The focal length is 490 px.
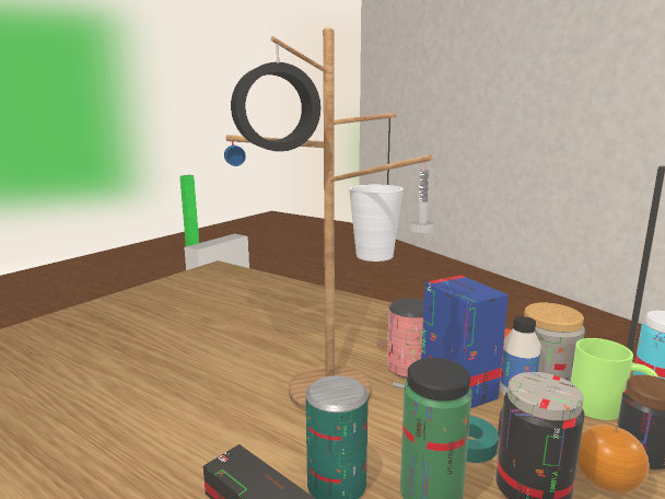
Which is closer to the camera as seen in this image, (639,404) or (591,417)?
(639,404)

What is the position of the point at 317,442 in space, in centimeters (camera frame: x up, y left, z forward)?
(-19.8, 1.5, 50.3)

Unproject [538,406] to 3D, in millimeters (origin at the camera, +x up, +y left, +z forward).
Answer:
(-154, -202, 481)

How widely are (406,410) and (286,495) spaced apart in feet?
0.478

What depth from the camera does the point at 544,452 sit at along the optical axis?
486 mm

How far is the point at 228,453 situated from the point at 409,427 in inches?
8.13

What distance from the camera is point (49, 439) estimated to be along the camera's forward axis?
0.629m

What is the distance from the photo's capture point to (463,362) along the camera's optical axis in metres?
0.667

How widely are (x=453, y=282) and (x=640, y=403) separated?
0.874ft

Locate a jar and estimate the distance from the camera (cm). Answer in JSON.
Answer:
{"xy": [539, 439], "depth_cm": 48.5}

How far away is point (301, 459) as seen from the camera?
59.3 cm

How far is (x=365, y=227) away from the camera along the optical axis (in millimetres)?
634

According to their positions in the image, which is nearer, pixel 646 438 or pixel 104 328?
pixel 646 438

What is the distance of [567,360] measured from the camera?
0.721 m

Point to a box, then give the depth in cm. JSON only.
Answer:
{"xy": [466, 331], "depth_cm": 65.3}

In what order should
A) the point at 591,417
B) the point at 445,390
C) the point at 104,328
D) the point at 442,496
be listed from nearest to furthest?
the point at 445,390
the point at 442,496
the point at 591,417
the point at 104,328

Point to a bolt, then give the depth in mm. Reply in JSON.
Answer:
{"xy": [422, 208], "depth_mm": 521}

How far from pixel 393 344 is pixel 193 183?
2143mm

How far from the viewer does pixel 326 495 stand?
51.5 cm

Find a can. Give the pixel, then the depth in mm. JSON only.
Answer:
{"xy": [337, 440], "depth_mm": 495}

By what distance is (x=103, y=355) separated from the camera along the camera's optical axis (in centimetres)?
84.7
